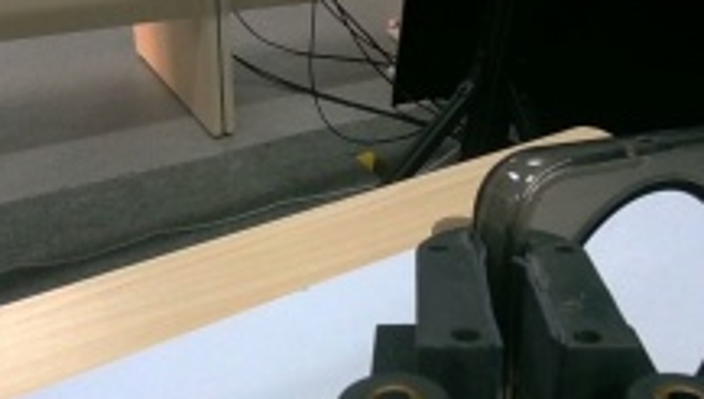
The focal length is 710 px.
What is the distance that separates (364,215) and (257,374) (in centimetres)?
19.7

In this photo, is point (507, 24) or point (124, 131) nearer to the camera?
point (507, 24)

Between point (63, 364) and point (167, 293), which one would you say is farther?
point (167, 293)

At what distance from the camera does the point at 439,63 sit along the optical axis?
163.3 cm

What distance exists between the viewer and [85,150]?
5.888ft

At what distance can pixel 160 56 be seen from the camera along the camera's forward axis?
81.22 inches

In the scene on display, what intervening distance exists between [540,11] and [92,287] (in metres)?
1.21

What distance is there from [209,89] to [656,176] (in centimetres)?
177.5

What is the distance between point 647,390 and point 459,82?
1.63 metres

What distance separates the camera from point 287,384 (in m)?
0.40

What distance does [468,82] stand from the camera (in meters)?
1.58

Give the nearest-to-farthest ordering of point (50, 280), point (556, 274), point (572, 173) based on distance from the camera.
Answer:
point (556, 274), point (572, 173), point (50, 280)

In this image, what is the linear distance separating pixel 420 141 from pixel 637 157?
1.48 meters

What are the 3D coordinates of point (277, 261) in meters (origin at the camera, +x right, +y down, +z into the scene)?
(-0.052, 0.045, 0.516)

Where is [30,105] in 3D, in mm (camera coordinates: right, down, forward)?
(-825, -241, 1957)

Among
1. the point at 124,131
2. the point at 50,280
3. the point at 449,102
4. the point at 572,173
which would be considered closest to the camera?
the point at 572,173

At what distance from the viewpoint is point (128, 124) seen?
1908 mm

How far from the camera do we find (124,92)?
2.04 m

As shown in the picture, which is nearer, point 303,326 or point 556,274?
point 556,274

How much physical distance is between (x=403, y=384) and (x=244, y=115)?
6.366ft

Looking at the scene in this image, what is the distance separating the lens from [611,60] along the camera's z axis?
1.32 metres

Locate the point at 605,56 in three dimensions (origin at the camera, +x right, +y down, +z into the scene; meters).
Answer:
(0.494, -0.278, 1.337)

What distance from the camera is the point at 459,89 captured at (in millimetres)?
1585
